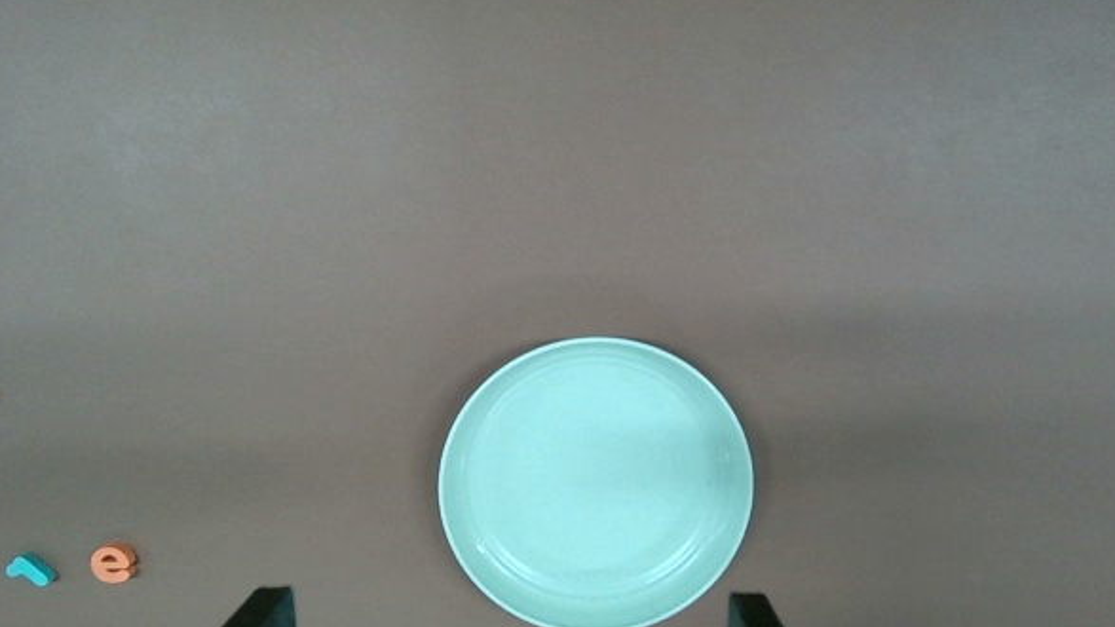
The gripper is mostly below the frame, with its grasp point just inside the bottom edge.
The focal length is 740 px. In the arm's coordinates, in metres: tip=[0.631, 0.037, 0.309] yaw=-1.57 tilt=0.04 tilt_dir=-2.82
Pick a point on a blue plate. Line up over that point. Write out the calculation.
Blue plate: pixel (597, 462)
Where the gripper would land: (539, 365)
Offset right in the picture ≈ 0.037 m
Offset up in the picture ≈ -0.068 m
Picture right, in the arm's axes = (cos(yaw), sin(yaw)) = (cos(-1.57), sin(-1.57)) = (0.001, -1.000)
Picture up, in the arm's axes = (-sin(yaw), cos(yaw)) = (1.000, 0.001)
Move = offset right · picture right + offset up · picture up = 0.037 · (0.001, -1.000) + (-0.068) · (1.000, 0.001) = (-0.068, -0.037) m
Goal = tip + move = (0.631, 0.037) + (-0.068, -0.037) = (0.563, 0.000) m
Distance to move = √((-0.068)² + (-0.037)²) = 0.077 m
Already lined up (within 0.02 m)? 0.077 ≥ 0.02, so no
